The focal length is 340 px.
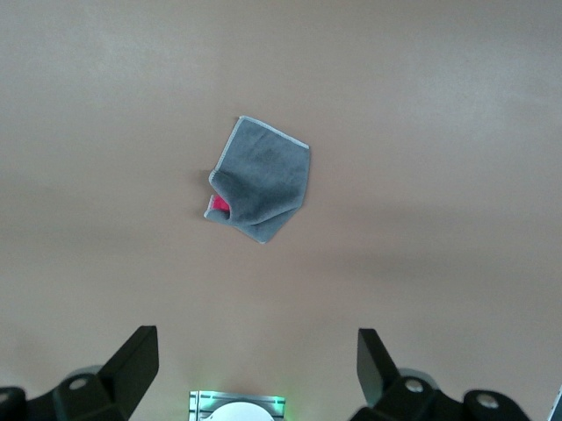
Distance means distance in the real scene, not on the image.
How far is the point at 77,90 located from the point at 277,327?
20.86 inches

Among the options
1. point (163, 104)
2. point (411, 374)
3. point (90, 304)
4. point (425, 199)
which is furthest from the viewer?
point (411, 374)

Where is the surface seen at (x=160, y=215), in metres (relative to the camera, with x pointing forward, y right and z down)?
(0.585, -0.212, 0.006)

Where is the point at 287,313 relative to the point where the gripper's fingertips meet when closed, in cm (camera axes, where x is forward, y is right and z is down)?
(47.7, 1.9, 13.2)

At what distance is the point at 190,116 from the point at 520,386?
0.836 m

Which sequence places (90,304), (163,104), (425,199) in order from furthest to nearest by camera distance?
(90,304)
(425,199)
(163,104)

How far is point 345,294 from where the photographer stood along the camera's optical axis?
63.2 centimetres

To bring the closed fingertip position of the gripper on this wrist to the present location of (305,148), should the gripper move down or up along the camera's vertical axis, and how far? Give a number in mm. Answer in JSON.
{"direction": "up", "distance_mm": 163}

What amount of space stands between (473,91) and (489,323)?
0.438 metres

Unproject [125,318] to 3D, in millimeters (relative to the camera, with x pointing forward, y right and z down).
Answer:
(637, -298, 202)

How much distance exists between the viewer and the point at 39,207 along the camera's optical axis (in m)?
0.575

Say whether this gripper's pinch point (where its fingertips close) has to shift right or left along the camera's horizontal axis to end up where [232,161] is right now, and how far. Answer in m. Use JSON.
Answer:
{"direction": "left", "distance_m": 0.073}

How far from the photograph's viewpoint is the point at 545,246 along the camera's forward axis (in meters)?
0.615

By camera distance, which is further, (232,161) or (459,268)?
(459,268)

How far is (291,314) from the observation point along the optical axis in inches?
25.25

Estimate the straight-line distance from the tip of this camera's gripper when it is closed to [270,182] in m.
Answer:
0.420

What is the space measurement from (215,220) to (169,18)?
0.311 m

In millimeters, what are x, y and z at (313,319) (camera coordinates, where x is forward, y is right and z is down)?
(645, 58, 205)

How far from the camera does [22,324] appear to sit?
0.635 metres

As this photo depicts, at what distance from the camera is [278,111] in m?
0.543

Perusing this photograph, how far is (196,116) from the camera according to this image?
542mm

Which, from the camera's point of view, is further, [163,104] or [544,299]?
[544,299]

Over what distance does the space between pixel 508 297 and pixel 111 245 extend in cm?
74.3

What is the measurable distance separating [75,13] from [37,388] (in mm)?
696

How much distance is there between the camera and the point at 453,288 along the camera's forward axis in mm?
634

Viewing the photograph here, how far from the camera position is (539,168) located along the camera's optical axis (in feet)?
1.892
